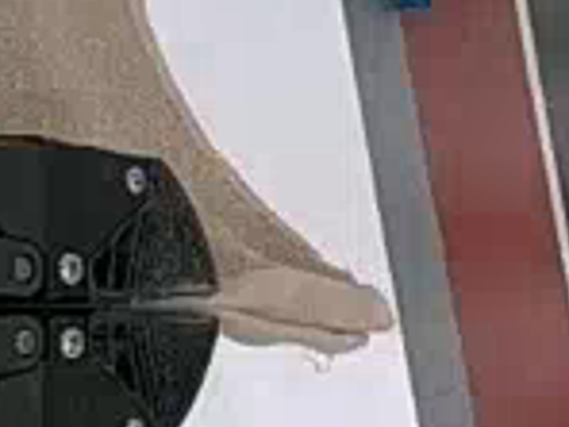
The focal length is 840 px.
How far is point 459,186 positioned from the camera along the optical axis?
7.952ft

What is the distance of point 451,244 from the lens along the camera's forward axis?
7.582ft

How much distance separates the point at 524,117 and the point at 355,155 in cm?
253.4

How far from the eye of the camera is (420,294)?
214.1 centimetres

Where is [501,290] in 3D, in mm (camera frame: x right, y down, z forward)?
(661, 231, 2494)

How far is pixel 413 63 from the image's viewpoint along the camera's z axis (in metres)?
2.353

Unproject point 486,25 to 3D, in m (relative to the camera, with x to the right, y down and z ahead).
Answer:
(0.677, -0.637, 2.802)

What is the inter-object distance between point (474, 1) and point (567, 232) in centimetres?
90.0

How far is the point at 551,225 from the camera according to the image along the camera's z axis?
9.531 ft

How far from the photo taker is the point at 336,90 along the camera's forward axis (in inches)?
20.54

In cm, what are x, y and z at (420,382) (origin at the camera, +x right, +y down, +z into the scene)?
(33.8, 42.2, 205.7)

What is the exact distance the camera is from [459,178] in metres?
2.432

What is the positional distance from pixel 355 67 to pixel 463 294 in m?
0.687

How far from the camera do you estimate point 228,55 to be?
0.460 m

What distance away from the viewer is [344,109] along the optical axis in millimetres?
525
